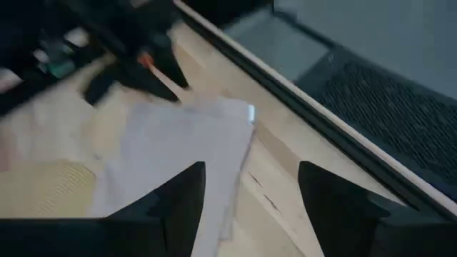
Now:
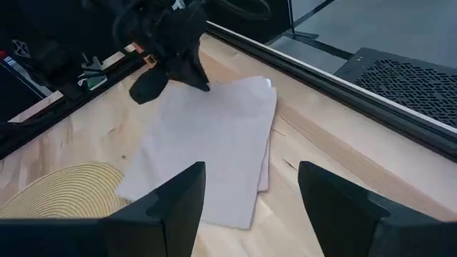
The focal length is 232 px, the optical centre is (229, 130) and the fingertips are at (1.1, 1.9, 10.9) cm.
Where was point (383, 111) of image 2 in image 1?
[341, 140]
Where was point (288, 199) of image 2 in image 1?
[259, 219]
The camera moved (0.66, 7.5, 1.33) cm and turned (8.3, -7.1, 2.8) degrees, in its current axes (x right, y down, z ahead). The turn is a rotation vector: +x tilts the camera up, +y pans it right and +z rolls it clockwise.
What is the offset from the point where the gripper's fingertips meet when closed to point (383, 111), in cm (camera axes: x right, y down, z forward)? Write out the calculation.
In image 1: (341, 140)
Lens distortion: small
Corrected for the turn = (341, 140) rotated by (-8.3, 7.1, -2.8) degrees = (382, 169)
Parallax in y = 169 - 111 = 58 px
Pixels from centre = 169 - 130 = 39 px
Depth = (focal length · move down - pixels from centre · move ahead) / parallax = (232 · 7.5 - 39 · 1.33) / 58 = (1740 - 51.87) / 58 = 1688.13 / 58 = 29.1 cm
Right of the camera ≈ 19.5 cm
Down from the camera ≈ -2.3 cm
Offset = (right, down, depth) - fingertips = (19.5, -2.3, 29.1) - (1.1, 1.9, 10.9) = (18.4, -4.2, 18.2) cm
Would the fingertips close on that exact spot? no
